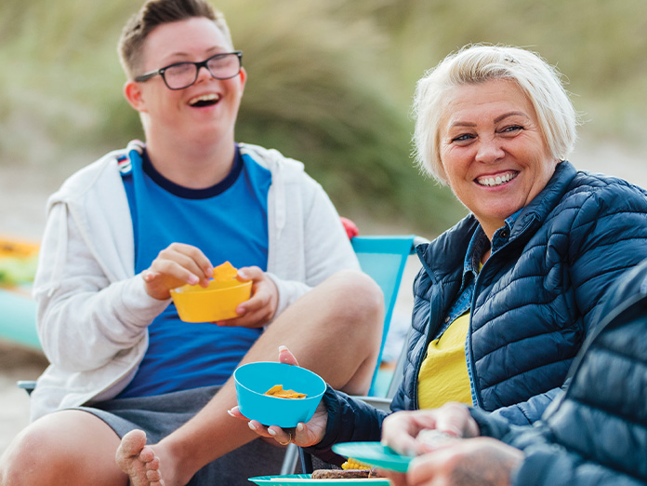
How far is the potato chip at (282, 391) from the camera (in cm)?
346.1
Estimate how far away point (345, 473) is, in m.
3.416
